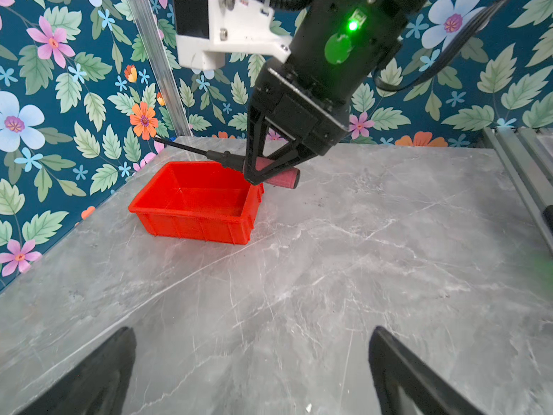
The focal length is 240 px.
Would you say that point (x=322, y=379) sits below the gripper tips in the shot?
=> yes
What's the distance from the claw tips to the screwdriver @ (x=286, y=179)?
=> 15.3 centimetres
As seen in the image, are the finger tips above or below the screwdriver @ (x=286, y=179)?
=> below
